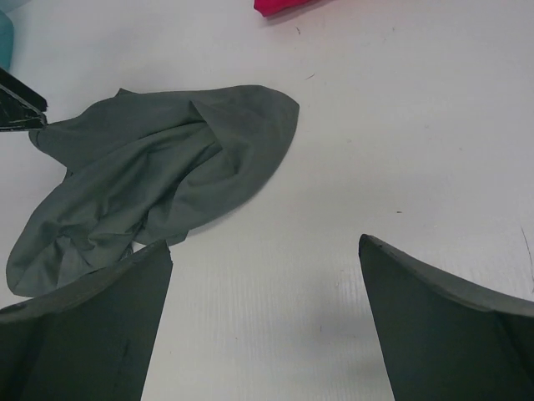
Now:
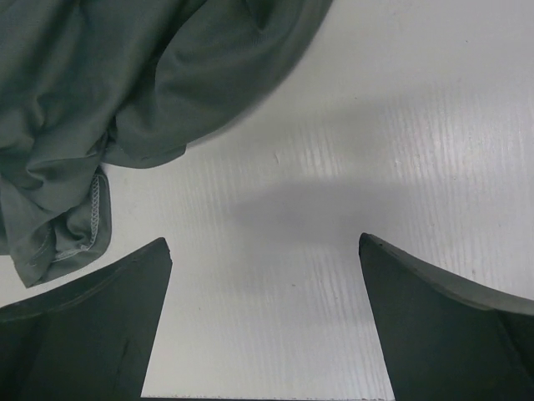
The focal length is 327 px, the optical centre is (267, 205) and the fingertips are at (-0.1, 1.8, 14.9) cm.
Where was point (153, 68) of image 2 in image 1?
[175, 188]
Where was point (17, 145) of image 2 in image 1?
[87, 224]
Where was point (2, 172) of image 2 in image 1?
[72, 239]
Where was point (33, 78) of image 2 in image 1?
[109, 187]
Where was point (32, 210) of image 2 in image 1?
[82, 264]
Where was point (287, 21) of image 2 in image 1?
[247, 171]
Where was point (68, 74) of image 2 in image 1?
[128, 187]
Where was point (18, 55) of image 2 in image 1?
[106, 175]
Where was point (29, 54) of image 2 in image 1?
[112, 175]
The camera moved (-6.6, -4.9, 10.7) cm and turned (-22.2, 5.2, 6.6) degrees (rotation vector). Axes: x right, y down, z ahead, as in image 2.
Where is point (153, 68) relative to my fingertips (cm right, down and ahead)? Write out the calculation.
Same point in image 1: (175, 188)
Lens distortion: small
With the camera's turn undone = (175, 188) rotated by (22.2, -5.2, -6.6) degrees = (121, 63)
Shift in x = 121 - 153 = -32 px
Pixels from centre = 121 - 267 = -146 px
Depth = (focal length * move right - pixels from centre * move ahead) / shift = (327 * (-6.6) - (-146) * 10.7) / (-32) = (-2158.2 - (-1562.2)) / (-32) = -596 / (-32) = 18.6 cm
Right of the camera = (x - centre x) * depth / focal length = (153 - 267) * 18.6 / 327 = -6.5 cm
Down from the camera = (y - centre y) * depth / focal length = (68 - 205) * 18.6 / 327 = -7.8 cm
Offset = (right, down, depth) - fingertips = (-6.5, -7.8, 18.6) - (-0.1, 1.8, 14.9) = (-6.4, -9.6, 3.7) cm
If I closed now, would that point be between the fingertips? no
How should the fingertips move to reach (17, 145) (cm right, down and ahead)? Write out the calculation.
Same point in image 1: (87, 224)
Lens distortion: small
With the camera's turn undone = (87, 224) rotated by (22.2, -5.2, -6.6) degrees = (33, 116)
Shift in y = 116 - 145 = -29 px
Pixels from centre = 116 - 205 = -89 px
Depth = (focal length * move down - pixels from centre * move ahead) / shift = (327 * (-4.9) - (-89) * 10.7) / (-29) = (-1602.3 - (-952.3)) / (-29) = -650 / (-29) = 22.4 cm
Right of the camera ~ -17.4 cm
Down from the camera ~ -4.1 cm
Offset = (right, down, depth) - fingertips = (-17.4, -4.1, 22.4) - (-0.1, 1.8, 14.9) = (-17.3, -5.9, 7.5) cm
If I closed now, would that point be between the fingertips? no
